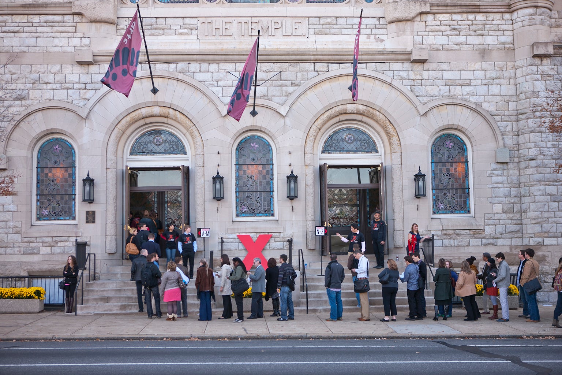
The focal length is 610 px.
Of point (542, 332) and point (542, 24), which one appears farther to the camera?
point (542, 24)

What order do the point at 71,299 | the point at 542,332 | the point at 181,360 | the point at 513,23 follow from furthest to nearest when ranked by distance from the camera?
the point at 513,23, the point at 71,299, the point at 542,332, the point at 181,360

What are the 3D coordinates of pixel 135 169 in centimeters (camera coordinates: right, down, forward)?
(-468, -58, 1945)

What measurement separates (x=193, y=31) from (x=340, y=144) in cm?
585

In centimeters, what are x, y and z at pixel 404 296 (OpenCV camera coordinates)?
(332, 295, 1638)

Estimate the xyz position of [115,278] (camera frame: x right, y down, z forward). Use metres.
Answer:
(-4.77, 2.62, 17.48)

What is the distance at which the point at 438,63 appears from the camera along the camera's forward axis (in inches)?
751

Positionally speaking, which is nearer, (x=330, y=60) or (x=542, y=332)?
(x=542, y=332)

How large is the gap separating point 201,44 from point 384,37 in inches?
228

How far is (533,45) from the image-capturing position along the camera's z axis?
18.6 m

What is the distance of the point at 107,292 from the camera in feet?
54.2

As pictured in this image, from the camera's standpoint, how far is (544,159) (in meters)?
18.2

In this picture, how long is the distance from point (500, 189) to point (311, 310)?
7347 millimetres

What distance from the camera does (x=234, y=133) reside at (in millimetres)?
18688

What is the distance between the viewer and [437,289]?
47.3ft

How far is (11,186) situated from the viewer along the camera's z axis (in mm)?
17609

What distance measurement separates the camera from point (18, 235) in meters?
18.0

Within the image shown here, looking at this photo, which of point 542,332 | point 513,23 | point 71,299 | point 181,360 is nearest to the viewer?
point 181,360

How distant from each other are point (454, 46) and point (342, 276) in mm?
9015

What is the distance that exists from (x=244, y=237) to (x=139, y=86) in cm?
569

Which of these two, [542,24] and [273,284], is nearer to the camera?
[273,284]

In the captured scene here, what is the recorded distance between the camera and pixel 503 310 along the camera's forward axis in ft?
47.3

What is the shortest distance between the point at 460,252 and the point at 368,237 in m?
3.39
